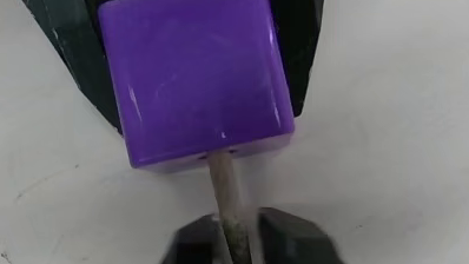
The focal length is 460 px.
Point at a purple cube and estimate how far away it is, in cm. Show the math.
Position in the image: (199, 81)
Opposite edges: (114, 87), (278, 51)
Size in pixels = sqrt((278 - 114)**2 + (87 - 51)**2) = 168 px
Physical size ~ 2.9 cm
Depth = focal length * physical size / size in pixels = 460 * 2.9 / 168 = 7.9 cm
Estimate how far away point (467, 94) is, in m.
0.103
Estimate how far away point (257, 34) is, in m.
0.078
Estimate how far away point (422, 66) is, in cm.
10.2
